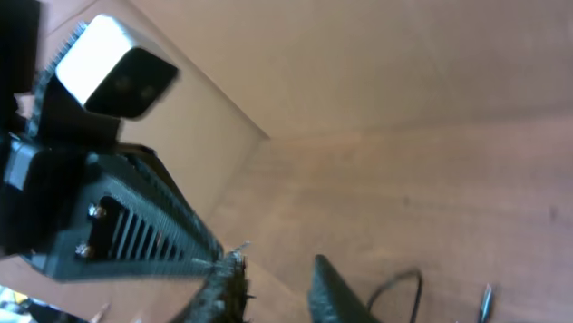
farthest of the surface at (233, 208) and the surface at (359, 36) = surface at (233, 208)
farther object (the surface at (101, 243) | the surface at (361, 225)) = surface at (361, 225)
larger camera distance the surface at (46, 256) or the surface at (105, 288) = surface at (105, 288)
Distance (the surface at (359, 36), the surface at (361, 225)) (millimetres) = 315
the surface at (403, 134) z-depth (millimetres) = 582
